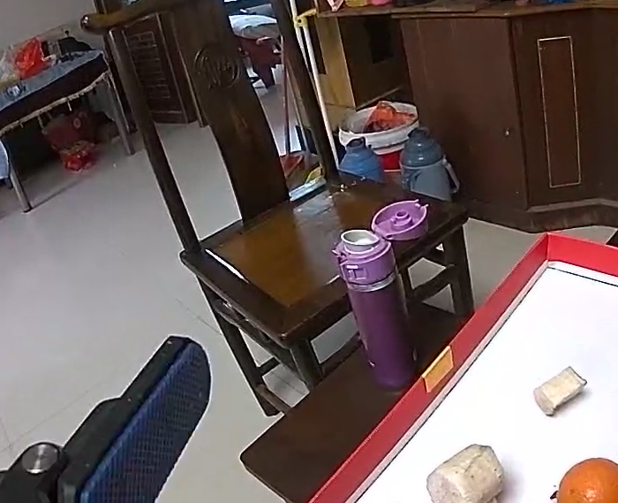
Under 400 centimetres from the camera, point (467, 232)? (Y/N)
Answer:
Y
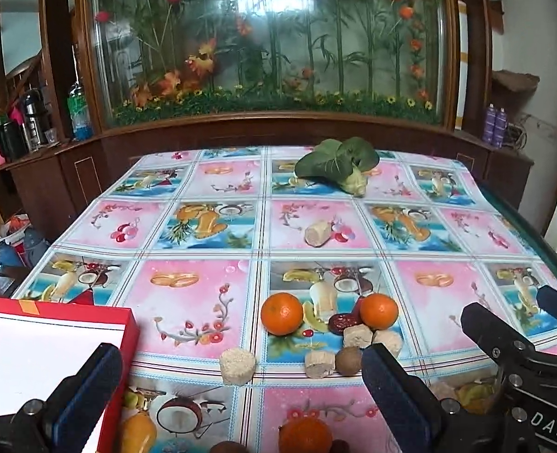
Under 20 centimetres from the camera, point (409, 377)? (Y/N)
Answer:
Y
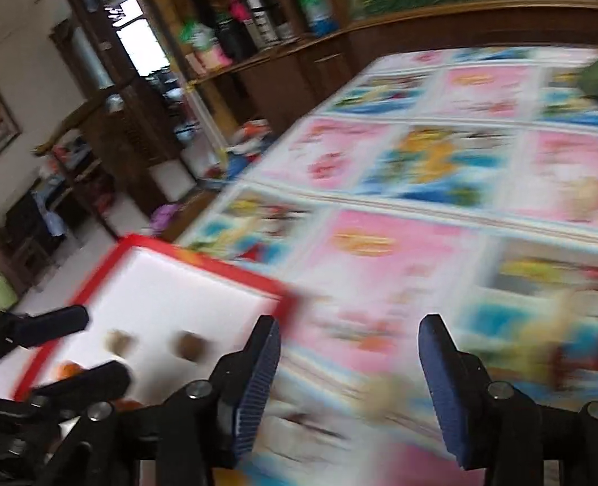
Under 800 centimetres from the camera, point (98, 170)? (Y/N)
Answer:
Y
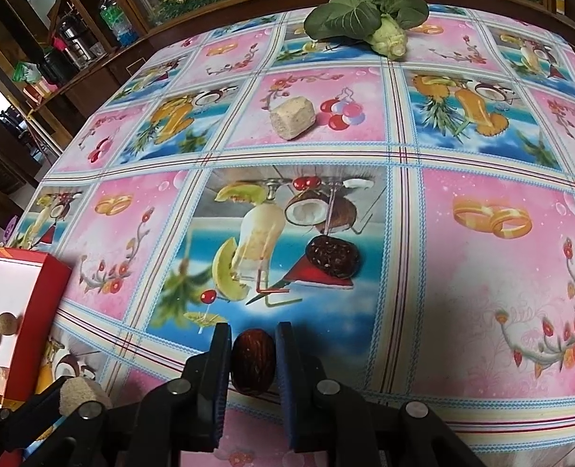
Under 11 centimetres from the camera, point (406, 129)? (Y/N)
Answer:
N
